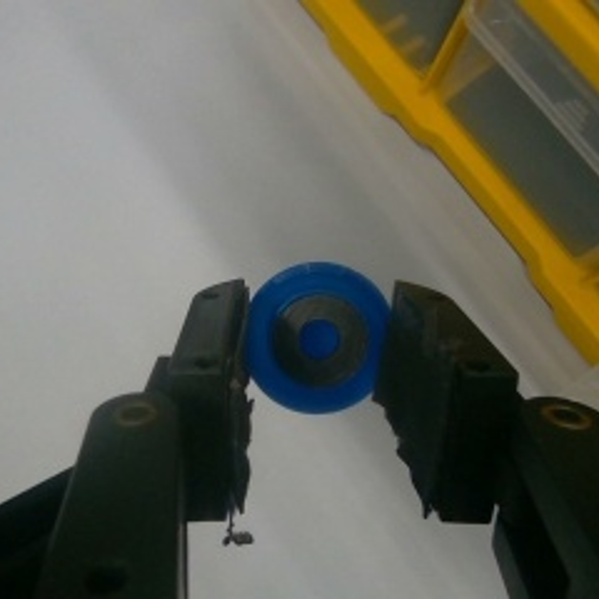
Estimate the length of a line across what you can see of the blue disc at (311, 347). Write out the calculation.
True size ≈ 2.9 cm
Edges: (299, 411), (329, 262)
Size in pixels = √((329 - 299)² + (411 - 262)²) = 152 px
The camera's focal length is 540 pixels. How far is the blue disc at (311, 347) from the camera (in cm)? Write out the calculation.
Depth = focal length × true size / size in pixels = 540 × 2.9 / 152 = 10.3 cm
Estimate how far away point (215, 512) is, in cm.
8.0
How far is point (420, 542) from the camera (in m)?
0.259
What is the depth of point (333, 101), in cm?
30.0
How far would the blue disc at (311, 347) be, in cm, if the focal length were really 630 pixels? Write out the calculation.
Depth = focal length × true size / size in pixels = 630 × 2.9 / 152 = 12.0 cm
